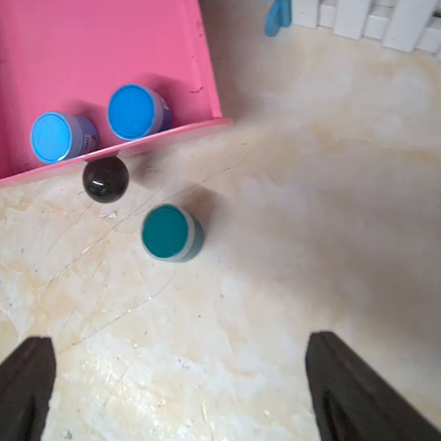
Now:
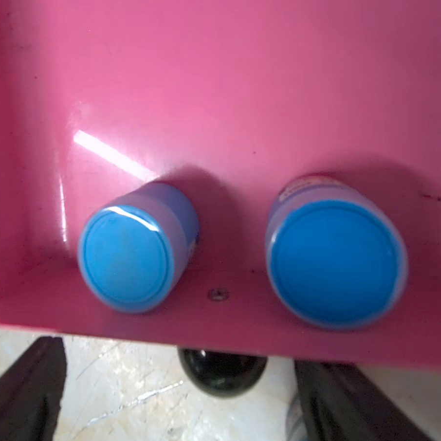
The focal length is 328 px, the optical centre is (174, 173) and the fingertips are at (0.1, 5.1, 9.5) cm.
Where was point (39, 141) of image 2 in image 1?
[13, 108]
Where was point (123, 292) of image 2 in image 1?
[50, 152]
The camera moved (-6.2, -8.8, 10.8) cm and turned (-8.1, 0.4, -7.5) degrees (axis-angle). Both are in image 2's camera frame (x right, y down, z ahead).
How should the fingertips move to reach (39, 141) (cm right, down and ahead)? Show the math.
Same point in image 1: (13, 108)
Lens distortion: small
With the camera's turn undone = (13, 108) rotated by (8.1, -0.4, 7.5) degrees = (16, 36)
Disparity in y = 36 - 141 = -105 px
Pixels from centre = 36 - 173 = -137 px
Depth = (focal length * move down - pixels from centre * move ahead) / disparity = (328 * (-8.8) - (-137) * 10.8) / (-105) = (-2886.4 - (-1479.6)) / (-105) = -1406.8 / (-105) = 13.4 cm
Right of the camera = (x - centre x) * depth / focal length = (39 - 174) * 13.4 / 328 = -5.5 cm
Down from the camera = (y - centre y) * depth / focal length = (141 - 173) * 13.4 / 328 = -1.3 cm
Offset = (right, down, depth) - fingertips = (-5.5, -1.3, 13.4) - (0.1, 5.1, 9.5) = (-5.6, -6.4, 3.9) cm
Would closing now pinch that exact spot? no
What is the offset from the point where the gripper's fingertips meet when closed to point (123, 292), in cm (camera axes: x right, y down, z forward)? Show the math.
Same point in image 1: (50, 152)
Lens distortion: small
With the camera's turn undone = (50, 152) rotated by (8.1, -0.4, 7.5) degrees = (51, 88)
Disparity in y = 88 - 292 = -204 px
Pixels from centre = 88 - 173 = -85 px
Depth = (focal length * move down - pixels from centre * move ahead) / disparity = (328 * (-8.8) - (-85) * 10.8) / (-204) = (-2886.4 - (-918)) / (-204) = -1968.4 / (-204) = 9.6 cm
Right of the camera: about -1.5 cm
Down from the camera: about 3.3 cm
Offset = (right, down, depth) - fingertips = (-1.5, 3.3, 9.6) - (0.1, 5.1, 9.5) = (-1.6, -1.8, 0.1) cm
Would closing now pinch that exact spot? maybe
